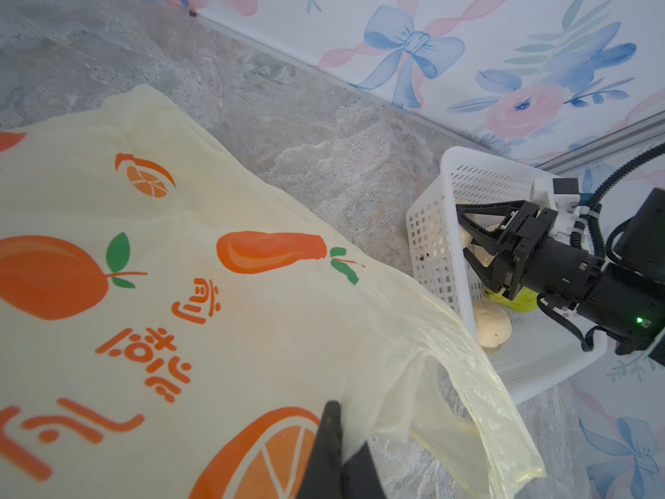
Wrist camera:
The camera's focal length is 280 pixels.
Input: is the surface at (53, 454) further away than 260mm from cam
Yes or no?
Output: no
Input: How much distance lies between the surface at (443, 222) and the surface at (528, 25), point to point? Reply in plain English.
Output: distance from the surface at (443, 222) to the surface at (528, 25) is roughly 261mm
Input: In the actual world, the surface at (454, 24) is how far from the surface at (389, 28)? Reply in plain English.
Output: Between the surface at (454, 24) and the surface at (389, 28), the distance is 79mm.
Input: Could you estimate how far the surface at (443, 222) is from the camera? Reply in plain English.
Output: Judging by eye, the surface at (443, 222) is 302mm from the camera.
